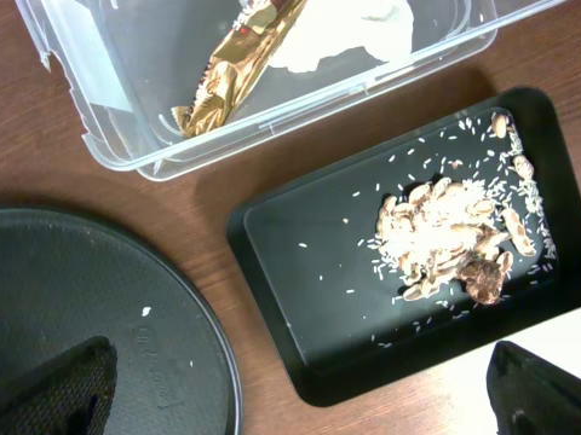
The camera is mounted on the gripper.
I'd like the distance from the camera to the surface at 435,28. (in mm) The camera is 319 millimetres from the surface at 435,28.
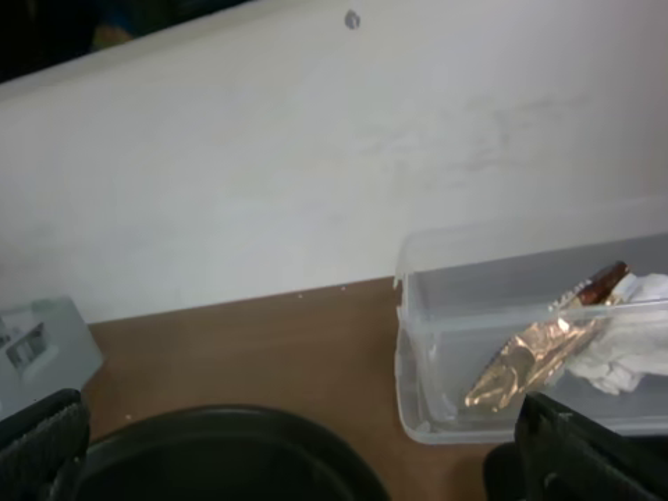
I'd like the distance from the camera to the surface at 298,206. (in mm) The camera is 617 millimetres from the surface at 298,206.
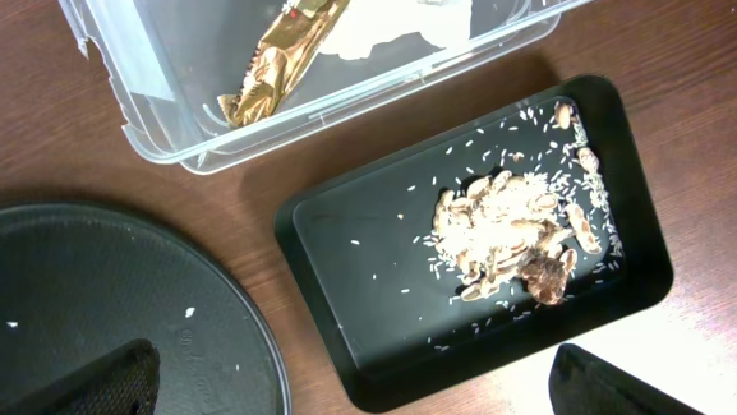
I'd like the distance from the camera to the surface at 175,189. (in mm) The camera is 334 millimetres from the surface at 175,189.
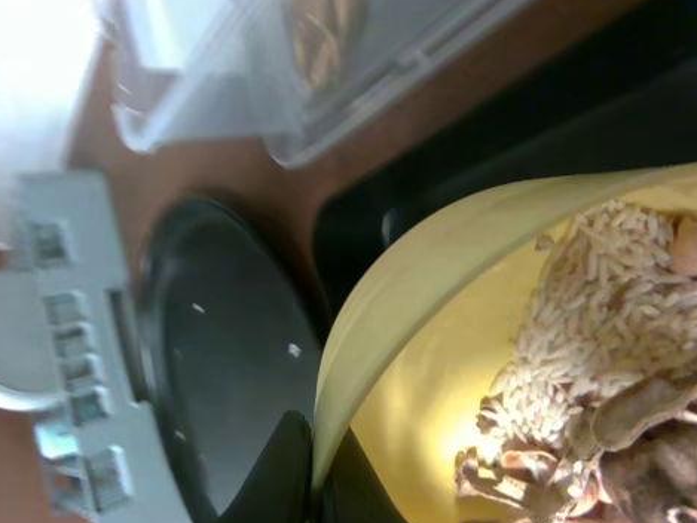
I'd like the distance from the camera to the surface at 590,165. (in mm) The camera is 173 millimetres from the surface at 590,165.
